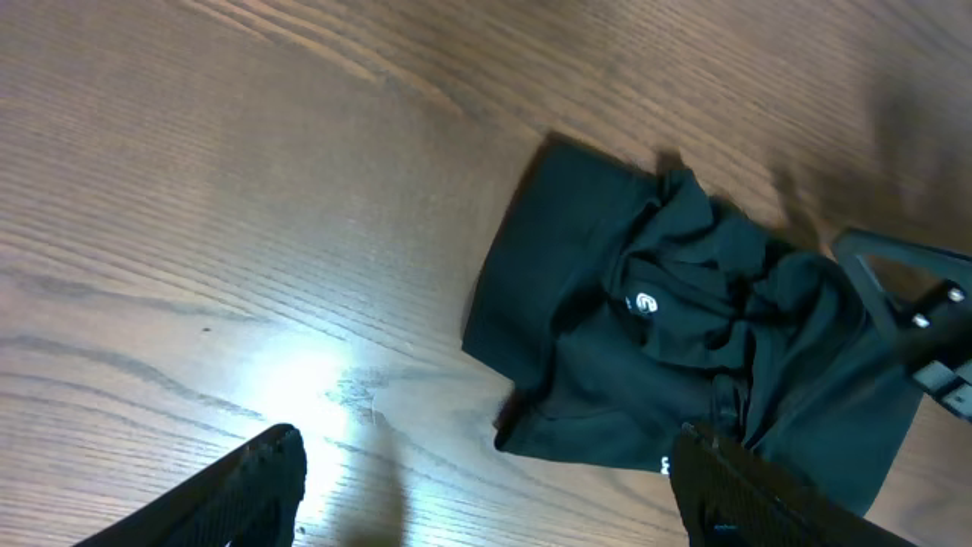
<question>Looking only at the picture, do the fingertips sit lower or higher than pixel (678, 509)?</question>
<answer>higher</answer>
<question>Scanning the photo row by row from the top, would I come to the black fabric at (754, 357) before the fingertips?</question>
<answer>yes</answer>
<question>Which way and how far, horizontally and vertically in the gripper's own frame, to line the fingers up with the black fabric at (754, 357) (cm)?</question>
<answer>right by 20.7 cm and down by 15.6 cm</answer>
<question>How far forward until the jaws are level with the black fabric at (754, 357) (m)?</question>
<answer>roughly 0.246 m</answer>
